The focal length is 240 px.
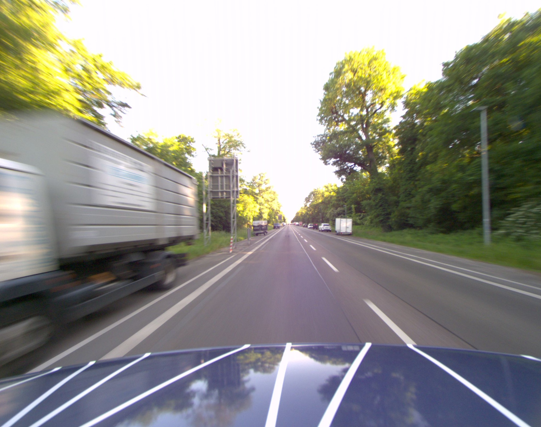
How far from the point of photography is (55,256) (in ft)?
11.5

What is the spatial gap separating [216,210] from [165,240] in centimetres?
2719

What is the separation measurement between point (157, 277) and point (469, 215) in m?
20.9

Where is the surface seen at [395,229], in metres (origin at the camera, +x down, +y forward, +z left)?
(2.23, 30.59, -17.07)

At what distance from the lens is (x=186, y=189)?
760 centimetres

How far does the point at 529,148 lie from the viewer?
12.4 meters

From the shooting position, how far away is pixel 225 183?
1703 cm

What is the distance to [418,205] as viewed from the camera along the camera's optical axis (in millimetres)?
21508

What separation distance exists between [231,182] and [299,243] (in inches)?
284

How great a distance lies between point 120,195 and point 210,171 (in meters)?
13.0

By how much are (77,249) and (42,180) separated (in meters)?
1.06

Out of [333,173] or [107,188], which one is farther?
[333,173]

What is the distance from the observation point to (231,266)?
9609mm

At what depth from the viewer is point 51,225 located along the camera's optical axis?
352 centimetres

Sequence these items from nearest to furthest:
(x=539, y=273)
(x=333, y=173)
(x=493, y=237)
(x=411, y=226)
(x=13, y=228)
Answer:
1. (x=13, y=228)
2. (x=539, y=273)
3. (x=493, y=237)
4. (x=411, y=226)
5. (x=333, y=173)

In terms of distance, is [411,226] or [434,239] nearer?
[434,239]

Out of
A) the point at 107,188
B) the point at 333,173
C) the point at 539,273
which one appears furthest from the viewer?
the point at 333,173

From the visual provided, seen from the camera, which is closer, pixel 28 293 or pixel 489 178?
pixel 28 293

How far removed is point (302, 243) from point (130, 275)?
45.8ft

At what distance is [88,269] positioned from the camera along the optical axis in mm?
4479

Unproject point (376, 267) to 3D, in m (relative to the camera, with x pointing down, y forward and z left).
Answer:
(2.00, 8.24, -3.91)

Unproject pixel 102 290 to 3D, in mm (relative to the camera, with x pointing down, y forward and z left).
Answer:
(1392, 4448, 2990)

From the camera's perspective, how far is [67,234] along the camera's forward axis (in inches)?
138
